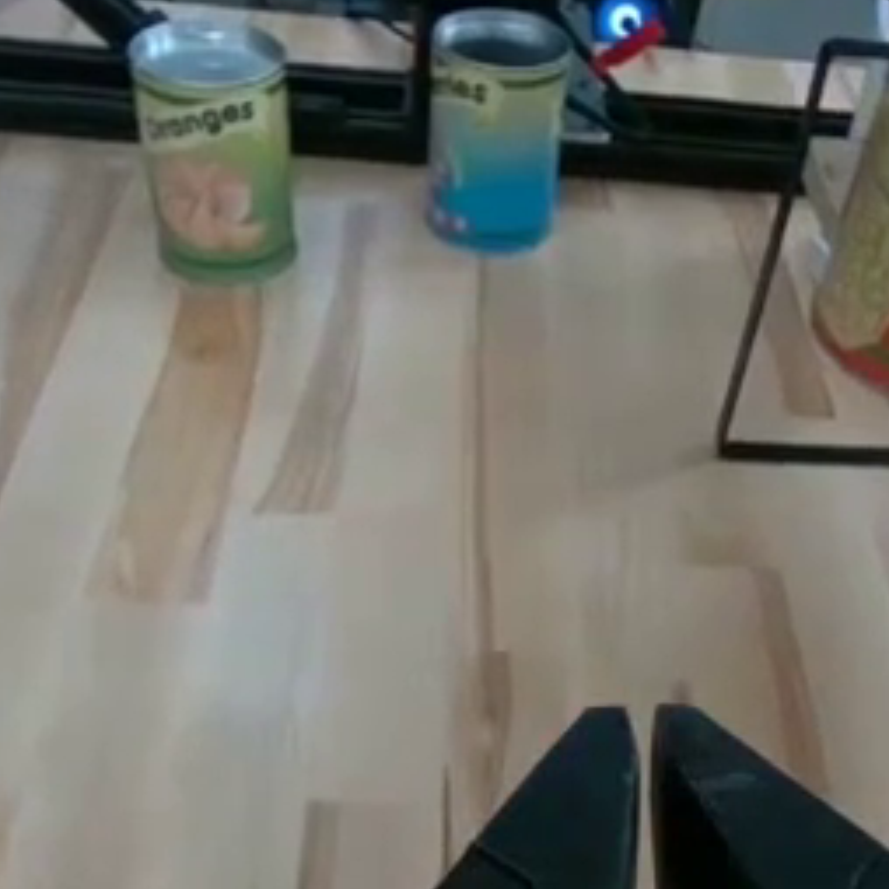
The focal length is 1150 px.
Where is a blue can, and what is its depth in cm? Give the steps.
Location: (502, 50)
Edges: (433, 128), (559, 131)
Apparent span = sqrt((559 - 433)**2 + (131 - 128)**2) = 126 px
Real span ~ 6.1 cm
Distance from the camera = focal length * real span / apparent span = 1150 * 6.1 / 126 = 55.7 cm
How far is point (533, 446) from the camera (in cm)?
49.3
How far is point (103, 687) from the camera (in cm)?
38.5
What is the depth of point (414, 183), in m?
0.632
